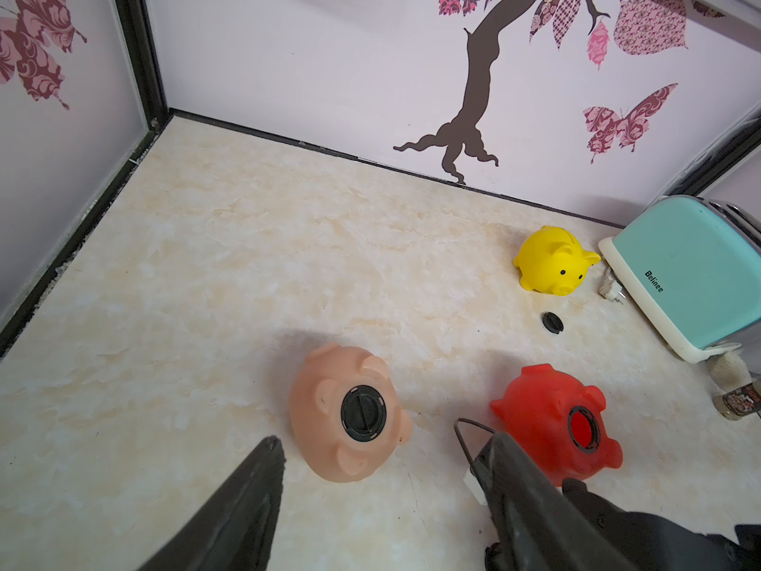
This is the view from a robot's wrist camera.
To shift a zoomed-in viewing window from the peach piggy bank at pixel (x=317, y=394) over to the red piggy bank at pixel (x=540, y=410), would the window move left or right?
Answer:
Right
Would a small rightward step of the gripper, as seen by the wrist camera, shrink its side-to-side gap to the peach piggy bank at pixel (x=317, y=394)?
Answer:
No
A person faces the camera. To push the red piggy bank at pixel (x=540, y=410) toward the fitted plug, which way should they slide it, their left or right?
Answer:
Right
